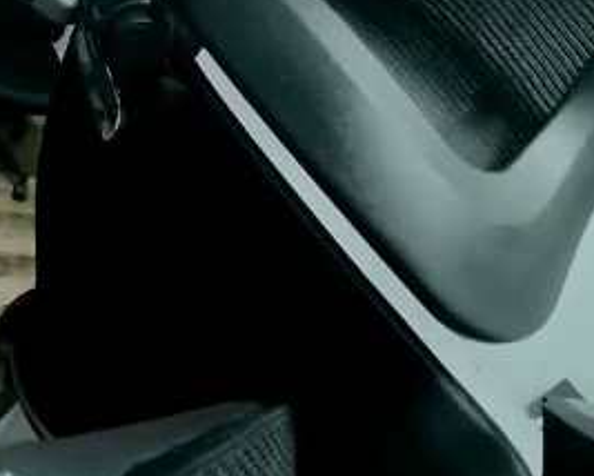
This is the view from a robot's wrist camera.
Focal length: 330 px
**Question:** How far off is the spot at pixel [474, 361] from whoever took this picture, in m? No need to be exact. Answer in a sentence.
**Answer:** The spot at pixel [474, 361] appears at a camera distance of 1.4 metres.

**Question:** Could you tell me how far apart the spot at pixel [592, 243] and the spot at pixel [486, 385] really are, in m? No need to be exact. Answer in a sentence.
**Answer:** The distance of the spot at pixel [592, 243] from the spot at pixel [486, 385] is about 0.9 metres.

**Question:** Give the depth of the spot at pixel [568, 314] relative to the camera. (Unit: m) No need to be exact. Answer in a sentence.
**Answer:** The spot at pixel [568, 314] lies at roughly 1.2 metres from the camera.

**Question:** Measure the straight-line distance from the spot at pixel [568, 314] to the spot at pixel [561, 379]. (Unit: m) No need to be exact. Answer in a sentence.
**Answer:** The estimated distance from the spot at pixel [561, 379] to the spot at pixel [568, 314] is 0.3 metres.

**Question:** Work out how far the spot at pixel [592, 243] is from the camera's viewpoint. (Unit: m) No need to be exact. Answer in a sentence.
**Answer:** The distance from the camera to the spot at pixel [592, 243] is 1.2 metres.

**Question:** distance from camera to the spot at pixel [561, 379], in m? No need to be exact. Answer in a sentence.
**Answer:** The camera is separated from the spot at pixel [561, 379] by 1.2 metres.

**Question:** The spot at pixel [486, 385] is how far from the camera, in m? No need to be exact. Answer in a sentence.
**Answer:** Relative to the camera, the spot at pixel [486, 385] sits at a depth of 1.3 metres.

